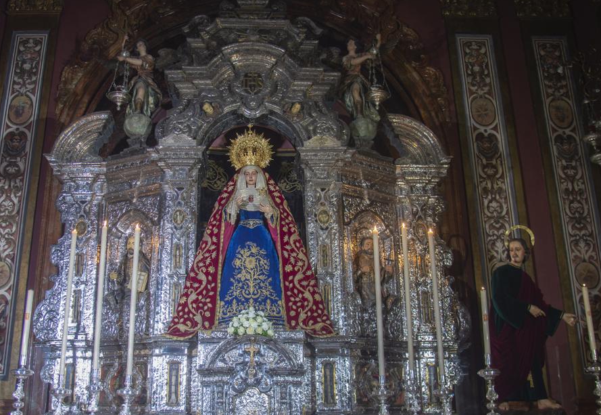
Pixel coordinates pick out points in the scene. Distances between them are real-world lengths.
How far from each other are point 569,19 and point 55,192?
849 centimetres

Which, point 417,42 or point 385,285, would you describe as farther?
point 417,42

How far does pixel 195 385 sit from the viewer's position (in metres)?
8.51

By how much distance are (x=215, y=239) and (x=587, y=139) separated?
5138mm

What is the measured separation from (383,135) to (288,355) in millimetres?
4345

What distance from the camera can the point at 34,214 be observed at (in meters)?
10.2

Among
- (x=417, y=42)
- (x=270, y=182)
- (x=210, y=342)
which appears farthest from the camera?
(x=417, y=42)

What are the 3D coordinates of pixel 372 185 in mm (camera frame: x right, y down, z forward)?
(981, -308, 10002)

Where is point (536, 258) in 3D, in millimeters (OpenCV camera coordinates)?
(3310, 710, 10356)

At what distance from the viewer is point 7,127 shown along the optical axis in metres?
10.6

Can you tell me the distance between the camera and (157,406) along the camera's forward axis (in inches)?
335

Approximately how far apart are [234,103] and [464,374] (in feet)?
15.9

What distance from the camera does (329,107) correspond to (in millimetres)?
10156

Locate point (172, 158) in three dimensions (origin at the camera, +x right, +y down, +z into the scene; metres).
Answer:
(-1.71, -0.65, 9.56)

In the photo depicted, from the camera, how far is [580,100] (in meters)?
11.3

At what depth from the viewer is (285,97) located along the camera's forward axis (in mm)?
10087

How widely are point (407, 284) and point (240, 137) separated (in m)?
3.34

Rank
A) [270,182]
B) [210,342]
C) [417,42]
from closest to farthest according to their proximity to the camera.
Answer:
[210,342], [270,182], [417,42]

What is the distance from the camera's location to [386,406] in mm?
7883

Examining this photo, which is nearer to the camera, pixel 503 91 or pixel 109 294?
pixel 109 294

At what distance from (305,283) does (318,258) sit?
1.34 feet

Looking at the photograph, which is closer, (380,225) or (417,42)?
(380,225)

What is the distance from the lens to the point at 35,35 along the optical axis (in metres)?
11.2
